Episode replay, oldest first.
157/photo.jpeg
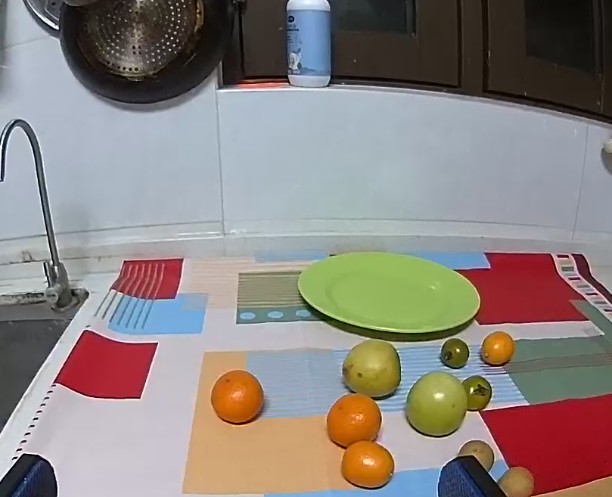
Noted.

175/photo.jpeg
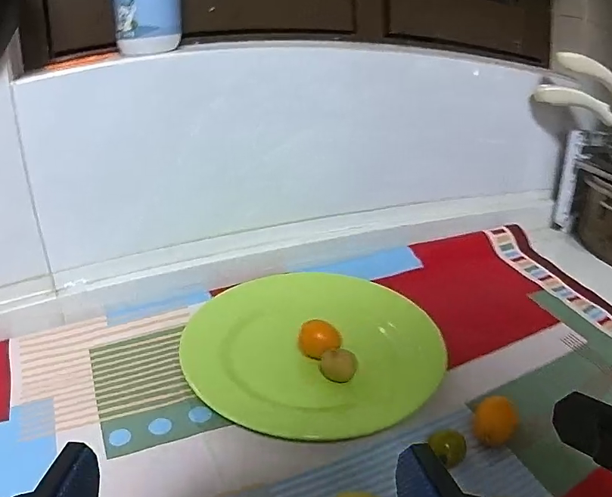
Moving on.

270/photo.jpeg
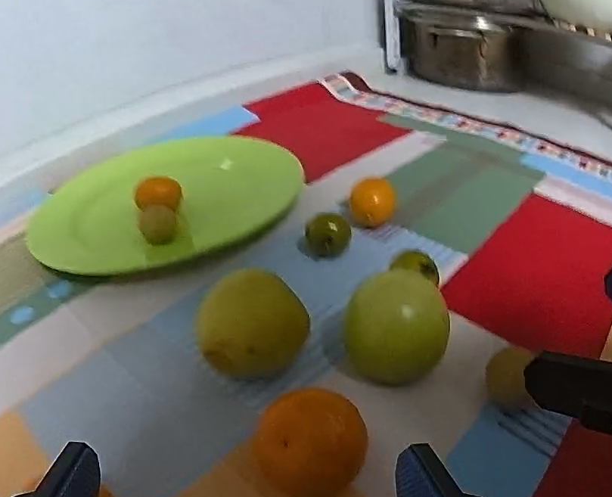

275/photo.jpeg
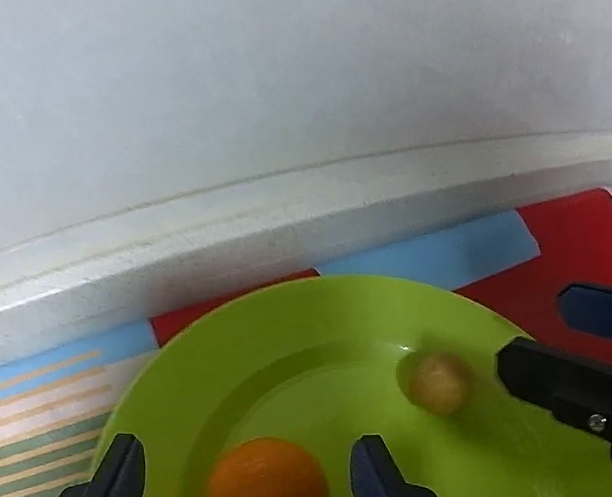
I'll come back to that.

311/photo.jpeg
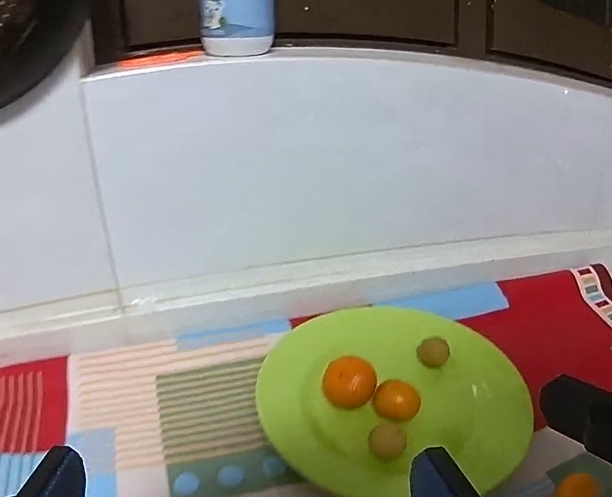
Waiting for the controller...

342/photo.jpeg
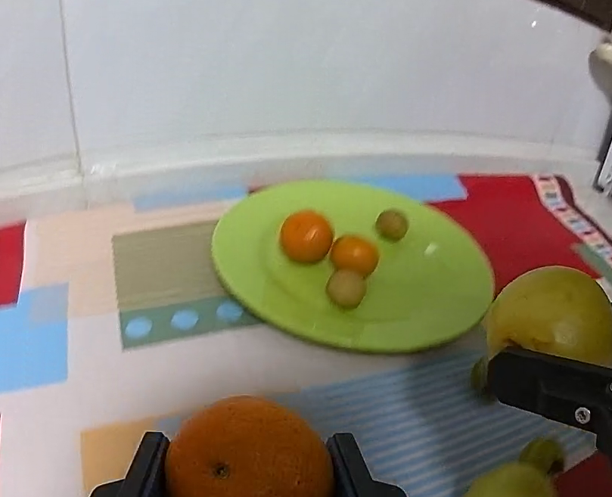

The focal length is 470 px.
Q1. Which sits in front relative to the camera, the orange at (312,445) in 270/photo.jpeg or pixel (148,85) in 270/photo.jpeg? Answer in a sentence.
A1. The nearer to the camera, of the orange at (312,445) in 270/photo.jpeg and pixel (148,85) in 270/photo.jpeg, is the orange at (312,445) in 270/photo.jpeg.

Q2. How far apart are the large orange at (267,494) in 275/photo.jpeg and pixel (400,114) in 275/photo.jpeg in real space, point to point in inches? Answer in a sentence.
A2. A straight line from the large orange at (267,494) in 275/photo.jpeg to pixel (400,114) in 275/photo.jpeg would be 7.5 inches long.

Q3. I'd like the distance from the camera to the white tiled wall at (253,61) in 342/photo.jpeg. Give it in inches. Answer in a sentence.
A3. The distance between the camera and the white tiled wall at (253,61) in 342/photo.jpeg comes out to 15.4 inches.

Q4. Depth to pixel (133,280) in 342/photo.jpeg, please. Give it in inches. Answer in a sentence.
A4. The estimated depth of pixel (133,280) in 342/photo.jpeg from the camera is 12.8 inches.

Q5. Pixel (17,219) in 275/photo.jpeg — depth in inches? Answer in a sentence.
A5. The estimated depth of pixel (17,219) in 275/photo.jpeg from the camera is 6.5 inches.

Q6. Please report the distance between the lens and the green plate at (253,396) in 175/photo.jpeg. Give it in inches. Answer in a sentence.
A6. The distance between the lens and the green plate at (253,396) in 175/photo.jpeg is 12.8 inches.

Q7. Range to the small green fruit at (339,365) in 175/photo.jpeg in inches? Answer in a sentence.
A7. The distance between the lens and the small green fruit at (339,365) in 175/photo.jpeg is 13.5 inches.

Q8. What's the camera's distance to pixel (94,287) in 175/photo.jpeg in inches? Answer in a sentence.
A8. From where the picture was taken, pixel (94,287) in 175/photo.jpeg is about 16.0 inches away.

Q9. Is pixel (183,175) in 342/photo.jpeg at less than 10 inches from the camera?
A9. no

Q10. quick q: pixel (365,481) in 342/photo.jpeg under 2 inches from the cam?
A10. no

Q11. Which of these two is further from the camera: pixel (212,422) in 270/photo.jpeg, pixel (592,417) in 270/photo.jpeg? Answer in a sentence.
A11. Of the two, pixel (212,422) in 270/photo.jpeg and pixel (592,417) in 270/photo.jpeg, the farther is pixel (212,422) in 270/photo.jpeg.

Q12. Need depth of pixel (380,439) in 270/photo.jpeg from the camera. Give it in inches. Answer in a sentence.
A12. The camera sees pixel (380,439) in 270/photo.jpeg at a depth of 7.0 inches.

